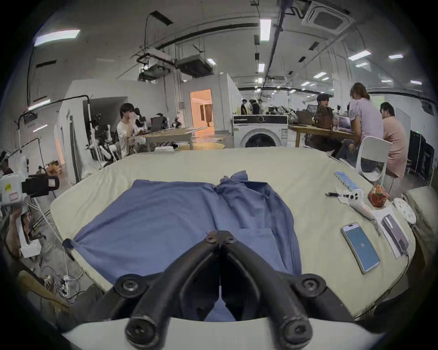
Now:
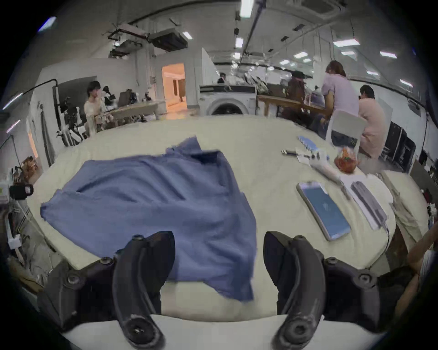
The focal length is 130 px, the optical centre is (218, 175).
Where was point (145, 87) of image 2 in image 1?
[174, 112]
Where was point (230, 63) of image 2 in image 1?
[254, 87]
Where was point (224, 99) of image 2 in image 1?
[258, 130]
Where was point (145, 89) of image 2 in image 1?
[174, 114]
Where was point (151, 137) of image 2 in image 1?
[194, 171]
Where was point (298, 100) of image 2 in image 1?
[327, 127]
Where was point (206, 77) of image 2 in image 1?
[232, 103]
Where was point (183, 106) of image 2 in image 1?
[210, 131]
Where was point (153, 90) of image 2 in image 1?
[182, 114]
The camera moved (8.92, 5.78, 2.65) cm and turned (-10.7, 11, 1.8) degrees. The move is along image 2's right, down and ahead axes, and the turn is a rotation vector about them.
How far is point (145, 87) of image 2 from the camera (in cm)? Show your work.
In image 1: (174, 112)
Lens distortion: too large to triangulate
Estimated depth ≈ 427.6 cm
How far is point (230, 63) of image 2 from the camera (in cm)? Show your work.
In image 1: (254, 87)
Lens distortion: too large to triangulate
Estimated depth ≈ 539.3 cm
